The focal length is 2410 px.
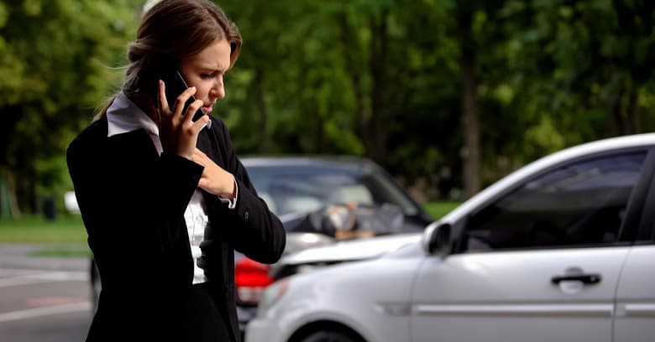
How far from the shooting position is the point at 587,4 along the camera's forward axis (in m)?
29.1

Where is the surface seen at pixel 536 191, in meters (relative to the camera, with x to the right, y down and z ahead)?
(0.98, 0.10, 11.33)

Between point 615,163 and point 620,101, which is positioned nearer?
point 615,163

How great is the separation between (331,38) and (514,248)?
65717 mm

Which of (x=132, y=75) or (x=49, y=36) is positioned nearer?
(x=132, y=75)

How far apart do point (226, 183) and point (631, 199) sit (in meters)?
5.24

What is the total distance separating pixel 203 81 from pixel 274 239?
0.51 metres

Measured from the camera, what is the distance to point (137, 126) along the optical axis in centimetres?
521

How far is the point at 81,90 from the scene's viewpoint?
75.9 meters

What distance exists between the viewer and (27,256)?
152 feet

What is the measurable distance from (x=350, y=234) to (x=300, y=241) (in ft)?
2.12

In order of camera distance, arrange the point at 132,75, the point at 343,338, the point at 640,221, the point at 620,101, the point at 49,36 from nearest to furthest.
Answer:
1. the point at 132,75
2. the point at 640,221
3. the point at 343,338
4. the point at 620,101
5. the point at 49,36

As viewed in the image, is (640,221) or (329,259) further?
(329,259)

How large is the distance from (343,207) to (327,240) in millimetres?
486

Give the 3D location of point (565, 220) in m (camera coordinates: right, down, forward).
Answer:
(1.21, 0.25, 12.23)

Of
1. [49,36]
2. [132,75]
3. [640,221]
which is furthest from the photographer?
[49,36]

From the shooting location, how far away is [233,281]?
18.4ft

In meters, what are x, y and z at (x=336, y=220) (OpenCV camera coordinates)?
(0.06, 0.37, 17.69)

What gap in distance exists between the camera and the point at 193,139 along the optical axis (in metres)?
5.00

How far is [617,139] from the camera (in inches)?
423

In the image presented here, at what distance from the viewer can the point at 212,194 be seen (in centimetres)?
534

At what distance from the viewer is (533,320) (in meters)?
10.6

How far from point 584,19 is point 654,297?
2024 cm
